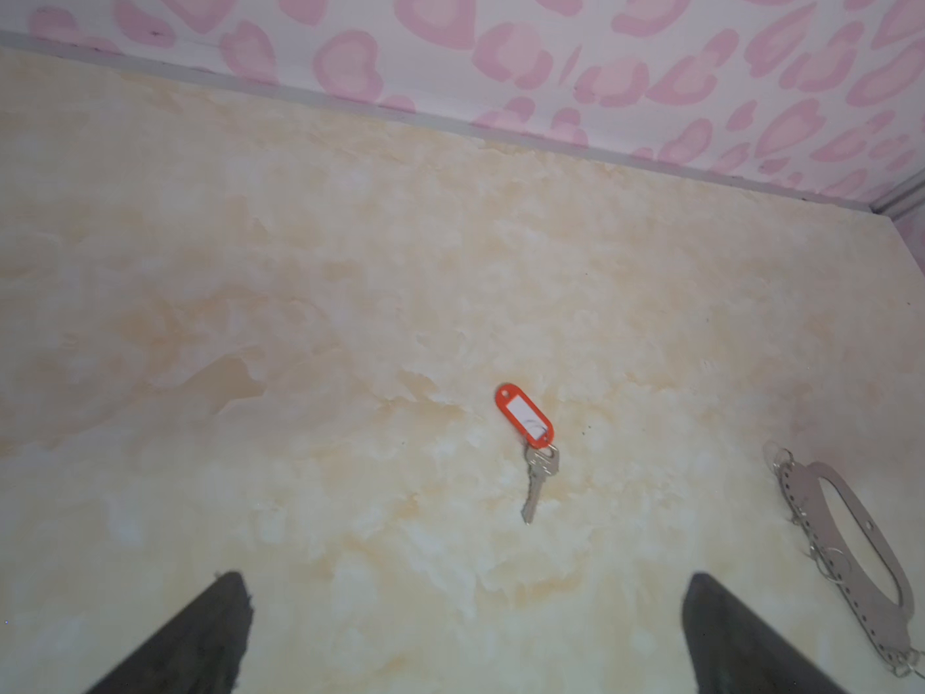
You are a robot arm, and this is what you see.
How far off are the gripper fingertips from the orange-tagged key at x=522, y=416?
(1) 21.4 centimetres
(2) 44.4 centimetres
(1) 21.4 centimetres
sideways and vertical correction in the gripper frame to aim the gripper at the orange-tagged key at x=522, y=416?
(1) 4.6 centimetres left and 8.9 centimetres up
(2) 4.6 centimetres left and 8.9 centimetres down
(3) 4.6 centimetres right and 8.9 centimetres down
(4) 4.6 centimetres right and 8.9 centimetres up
(3) 4.6 centimetres right and 8.9 centimetres down
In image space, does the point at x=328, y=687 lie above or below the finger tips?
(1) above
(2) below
(2) below
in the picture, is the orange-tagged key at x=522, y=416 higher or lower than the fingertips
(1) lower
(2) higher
(2) higher
